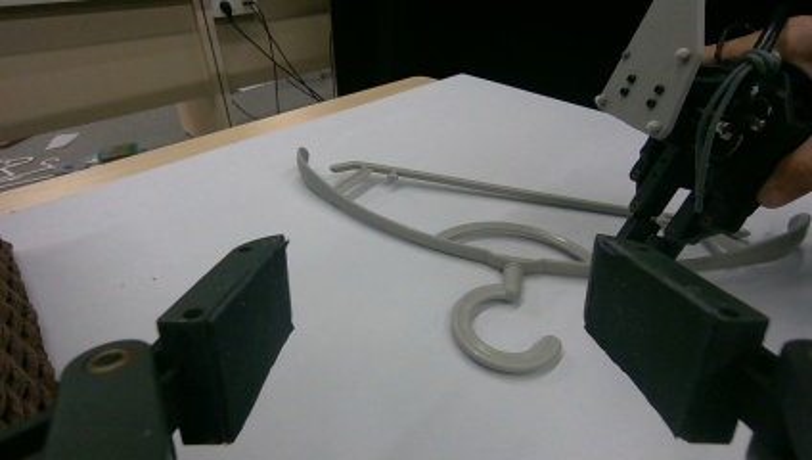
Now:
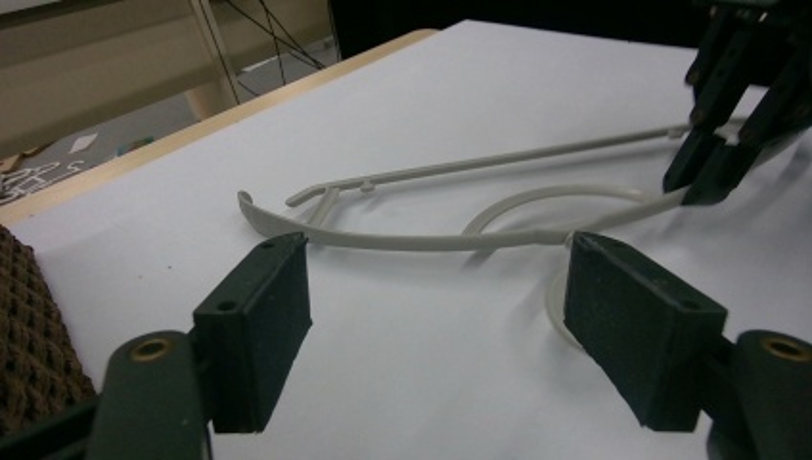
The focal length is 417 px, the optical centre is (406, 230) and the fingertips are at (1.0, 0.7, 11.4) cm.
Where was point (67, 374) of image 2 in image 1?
[40, 378]
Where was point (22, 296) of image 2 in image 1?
[3, 293]
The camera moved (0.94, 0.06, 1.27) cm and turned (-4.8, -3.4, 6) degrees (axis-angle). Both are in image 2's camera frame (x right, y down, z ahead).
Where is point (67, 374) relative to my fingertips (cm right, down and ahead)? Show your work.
In image 1: (40, 378)
Lens distortion: small
Corrected for the turn = (40, 378) rotated by (4.8, 3.4, -6) degrees = (105, 367)
Shift in x = 105 - 67 = 38 px
Pixels from centre = 105 - 406 = -301 px
Depth = (focal length · move right - pixels from centre · move ahead) / shift = (417 · 0.94 - (-301) · 1.27) / 38 = (391.98 - (-382.27)) / 38 = 774.25 / 38 = 20.4 cm
Right of the camera = (x - centre x) · depth / focal length = (67 - 406) · 20.4 / 417 = -16.6 cm
Down from the camera = (y - centre y) · depth / focal length = (374 - 230) · 20.4 / 417 = 7.0 cm
From the fingertips = (right, down, depth) - fingertips = (-16.6, 7.0, 20.4) - (1.0, 0.7, 11.4) = (-17.6, 6.3, 9.0) cm
Between the fingers? no
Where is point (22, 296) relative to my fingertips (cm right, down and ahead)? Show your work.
In image 1: (3, 293)
Lens distortion: small
Corrected for the turn = (3, 293) rotated by (4.8, 3.4, -6) degrees = (59, 293)
Shift in x = 59 - 22 = 37 px
Pixels from centre = 59 - 406 = -347 px
Depth = (focal length · move right - pixels from centre · move ahead) / shift = (417 · 0.94 - (-347) · 1.27) / 37 = (391.98 - (-440.69)) / 37 = 832.67 / 37 = 22.5 cm
Right of the camera ≈ -21.0 cm
Down from the camera ≈ 3.6 cm
From the fingertips = (right, down, depth) - fingertips = (-21.0, 3.6, 22.5) - (1.0, 0.7, 11.4) = (-22.0, 2.9, 11.1) cm
Between the fingers? no
